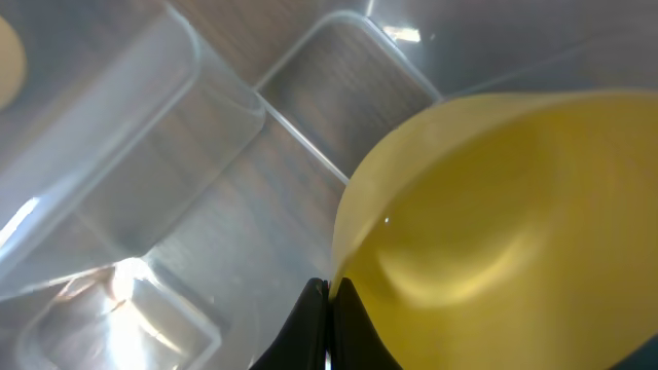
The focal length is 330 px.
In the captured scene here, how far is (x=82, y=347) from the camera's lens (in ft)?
0.552

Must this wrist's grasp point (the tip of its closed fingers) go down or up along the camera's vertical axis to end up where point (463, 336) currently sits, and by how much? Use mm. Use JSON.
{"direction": "down", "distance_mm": 31}

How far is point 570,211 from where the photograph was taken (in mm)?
141

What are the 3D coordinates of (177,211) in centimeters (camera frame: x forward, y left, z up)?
(17.3, 7.7, -1.4)

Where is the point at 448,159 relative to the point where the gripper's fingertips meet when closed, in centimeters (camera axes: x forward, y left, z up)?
(4.7, -5.2, 4.5)

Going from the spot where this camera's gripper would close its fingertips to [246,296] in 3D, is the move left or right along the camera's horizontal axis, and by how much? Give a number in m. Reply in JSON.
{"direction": "left", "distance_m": 0.042}

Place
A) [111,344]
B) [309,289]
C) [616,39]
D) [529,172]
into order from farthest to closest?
[616,39] → [111,344] → [529,172] → [309,289]

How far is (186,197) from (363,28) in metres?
0.130

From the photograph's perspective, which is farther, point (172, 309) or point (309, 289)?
point (172, 309)

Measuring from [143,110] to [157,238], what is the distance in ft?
0.220

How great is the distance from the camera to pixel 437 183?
0.144 meters

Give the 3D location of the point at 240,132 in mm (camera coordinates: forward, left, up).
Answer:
(178, 46, 28)

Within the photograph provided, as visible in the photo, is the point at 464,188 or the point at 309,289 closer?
the point at 309,289

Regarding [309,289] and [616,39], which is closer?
[309,289]

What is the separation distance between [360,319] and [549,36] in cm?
21.0

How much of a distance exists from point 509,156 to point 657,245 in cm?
6.2

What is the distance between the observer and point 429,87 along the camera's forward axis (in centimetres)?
18.5

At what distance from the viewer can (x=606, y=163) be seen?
0.432ft

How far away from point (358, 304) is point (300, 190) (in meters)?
0.106

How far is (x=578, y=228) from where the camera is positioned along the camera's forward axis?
0.460ft

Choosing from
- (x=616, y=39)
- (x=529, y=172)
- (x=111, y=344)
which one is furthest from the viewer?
(x=616, y=39)

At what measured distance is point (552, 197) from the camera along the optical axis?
0.143 m

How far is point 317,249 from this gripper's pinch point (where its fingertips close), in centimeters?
8.6

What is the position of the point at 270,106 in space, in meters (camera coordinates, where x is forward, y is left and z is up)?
(0.177, 0.029, 0.041)

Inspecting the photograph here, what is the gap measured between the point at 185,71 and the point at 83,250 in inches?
4.16

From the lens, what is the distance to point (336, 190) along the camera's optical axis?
182 mm

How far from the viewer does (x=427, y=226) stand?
148 mm
